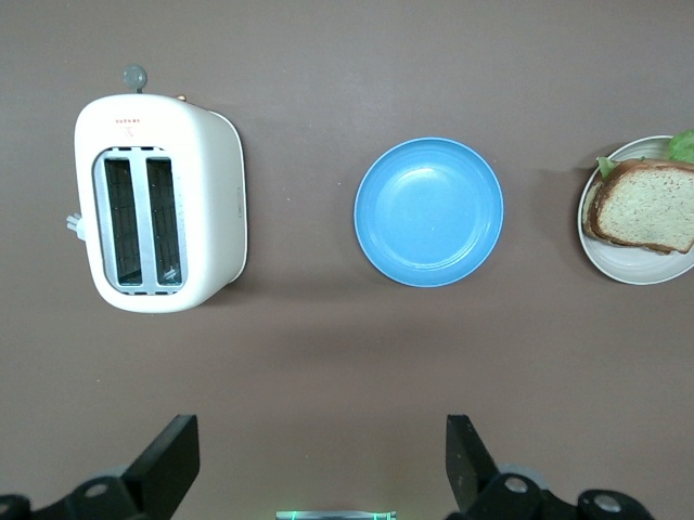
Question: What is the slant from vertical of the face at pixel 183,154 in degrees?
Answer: 83°.

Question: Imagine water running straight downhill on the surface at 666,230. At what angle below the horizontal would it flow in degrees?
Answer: 20°.

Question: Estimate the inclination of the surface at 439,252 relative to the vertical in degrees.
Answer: 88°.

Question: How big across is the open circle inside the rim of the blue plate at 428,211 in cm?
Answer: 18.8cm.

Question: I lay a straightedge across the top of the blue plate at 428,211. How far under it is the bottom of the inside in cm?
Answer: 1.7cm.

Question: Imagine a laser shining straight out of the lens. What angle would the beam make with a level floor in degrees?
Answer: 79°.

